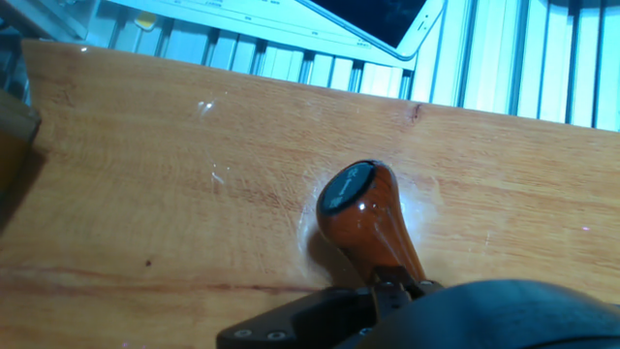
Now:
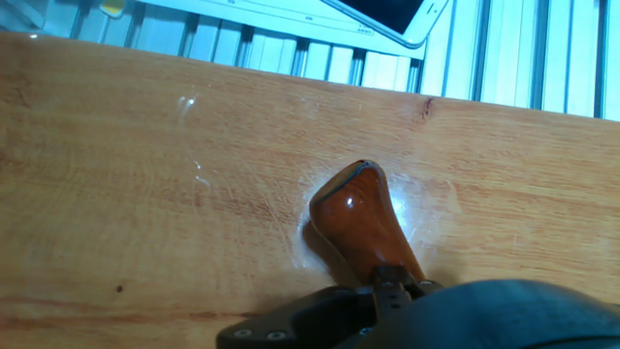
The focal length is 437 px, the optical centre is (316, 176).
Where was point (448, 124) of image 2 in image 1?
[434, 127]
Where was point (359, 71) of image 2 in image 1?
[358, 79]
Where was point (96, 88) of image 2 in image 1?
[131, 92]
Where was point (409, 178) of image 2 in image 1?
[399, 174]
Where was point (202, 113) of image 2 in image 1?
[221, 114]
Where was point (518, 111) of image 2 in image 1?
[496, 117]
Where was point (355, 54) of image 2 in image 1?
[354, 65]
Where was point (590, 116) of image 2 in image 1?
[560, 122]
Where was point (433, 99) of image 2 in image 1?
[421, 105]
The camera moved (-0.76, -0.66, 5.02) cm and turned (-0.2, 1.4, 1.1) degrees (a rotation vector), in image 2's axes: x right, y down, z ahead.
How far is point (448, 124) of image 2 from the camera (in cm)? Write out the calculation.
In image 1: (434, 127)
Lens distortion: small
With the camera's turn undone = (434, 127) rotated by (0.2, -1.4, -1.1) degrees = (422, 124)
Disparity in x = 422 - 448 = -26 px
Pixels from centre = 422 - 316 = 106 px
Depth = (focal length * move right - pixels from centre * move ahead) / disparity = (437 * (-0.76) - 106 * 5.02) / (-26) = (-332.12 - 532.12) / (-26) = -864.24 / (-26) = 33.2 cm
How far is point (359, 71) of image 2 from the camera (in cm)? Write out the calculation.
In image 1: (358, 79)
Lens distortion: small
With the camera's turn undone = (358, 79) rotated by (0.2, -1.4, -1.1) degrees = (345, 77)
Disparity in x = 345 - 359 = -14 px
Pixels from centre = 345 - 316 = 29 px
Depth = (focal length * move right - pixels from centre * move ahead) / disparity = (437 * (-0.76) - 29 * 5.02) / (-14) = (-332.12 - 145.58) / (-14) = -477.7 / (-14) = 34.1 cm
